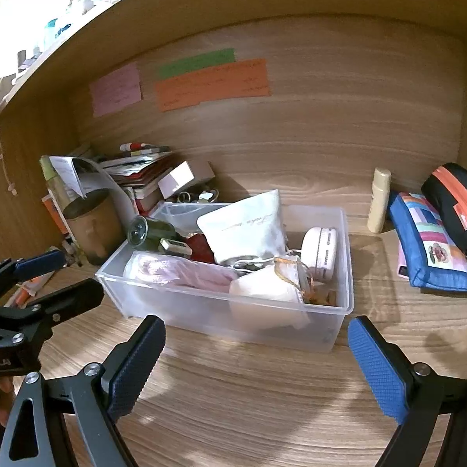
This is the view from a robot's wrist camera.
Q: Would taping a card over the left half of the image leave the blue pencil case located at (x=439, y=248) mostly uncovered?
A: yes
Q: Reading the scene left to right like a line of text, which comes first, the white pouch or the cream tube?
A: the white pouch
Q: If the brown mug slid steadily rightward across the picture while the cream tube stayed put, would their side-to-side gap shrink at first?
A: yes
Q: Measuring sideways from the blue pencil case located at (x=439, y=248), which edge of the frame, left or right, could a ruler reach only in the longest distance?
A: left
